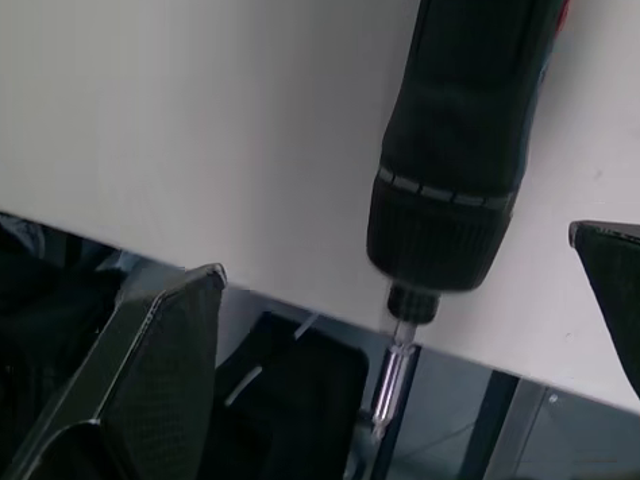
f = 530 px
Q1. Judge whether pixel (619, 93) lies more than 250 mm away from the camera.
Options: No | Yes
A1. No

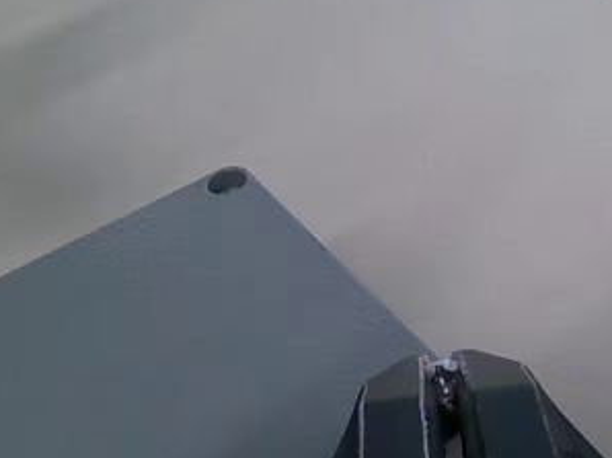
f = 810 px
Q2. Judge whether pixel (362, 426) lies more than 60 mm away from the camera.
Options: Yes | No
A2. Yes

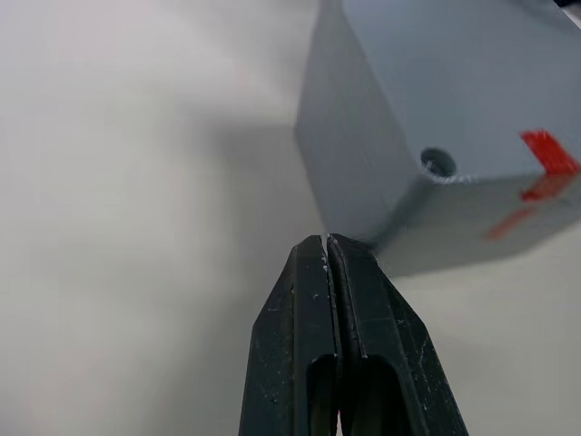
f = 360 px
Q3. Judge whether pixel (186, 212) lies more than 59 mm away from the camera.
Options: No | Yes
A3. Yes

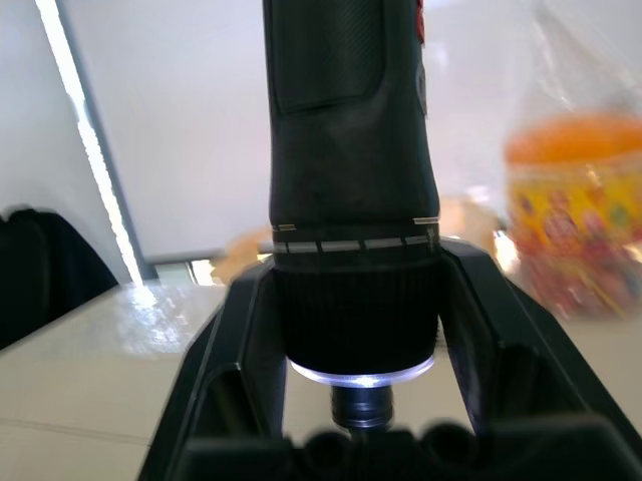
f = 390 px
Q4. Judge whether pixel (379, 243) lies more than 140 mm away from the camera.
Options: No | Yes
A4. No

